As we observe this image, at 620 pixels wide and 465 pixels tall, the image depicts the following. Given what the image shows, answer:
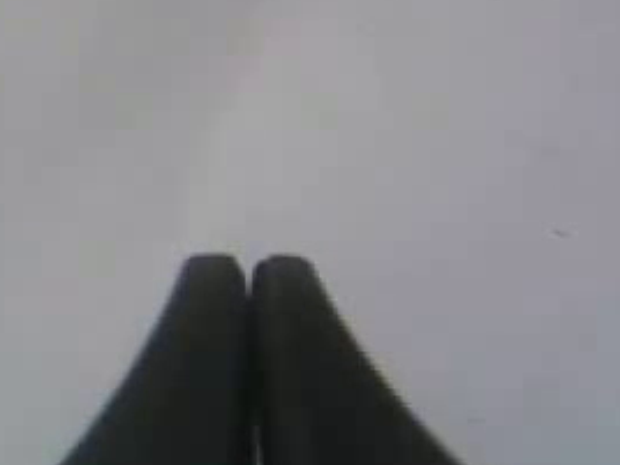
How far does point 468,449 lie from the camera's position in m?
0.332

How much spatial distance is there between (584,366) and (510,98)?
81mm

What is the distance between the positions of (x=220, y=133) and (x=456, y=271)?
0.090 m

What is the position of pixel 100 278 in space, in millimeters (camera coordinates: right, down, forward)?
(-69, 15, 376)

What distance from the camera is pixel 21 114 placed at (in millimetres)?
399

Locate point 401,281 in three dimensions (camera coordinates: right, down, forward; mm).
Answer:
(27, 14, 347)

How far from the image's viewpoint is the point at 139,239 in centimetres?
37.5

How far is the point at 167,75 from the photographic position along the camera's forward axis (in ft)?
1.263

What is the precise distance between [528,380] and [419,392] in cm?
3.1

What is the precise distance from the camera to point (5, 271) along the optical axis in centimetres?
38.8

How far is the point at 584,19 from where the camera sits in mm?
349

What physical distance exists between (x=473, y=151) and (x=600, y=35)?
52 mm

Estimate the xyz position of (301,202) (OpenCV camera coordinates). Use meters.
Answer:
(-0.003, -0.009, 0.361)

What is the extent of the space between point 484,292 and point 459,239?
0.017 meters

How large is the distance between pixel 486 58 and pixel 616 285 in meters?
0.078

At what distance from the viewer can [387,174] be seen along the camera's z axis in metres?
0.355

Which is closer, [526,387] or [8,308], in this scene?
[526,387]

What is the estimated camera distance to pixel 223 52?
38.1 cm

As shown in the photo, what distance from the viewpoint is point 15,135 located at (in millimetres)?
397
